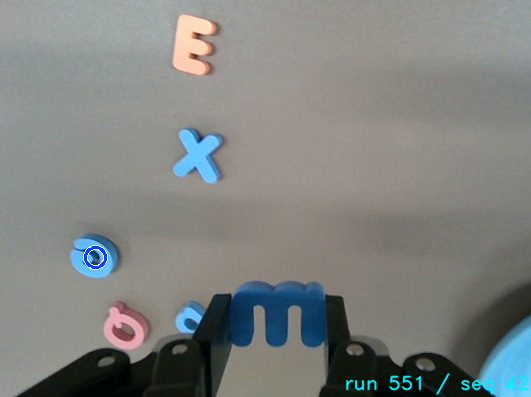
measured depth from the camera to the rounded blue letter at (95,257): 28.7 cm
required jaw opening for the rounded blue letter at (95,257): 3.4 cm
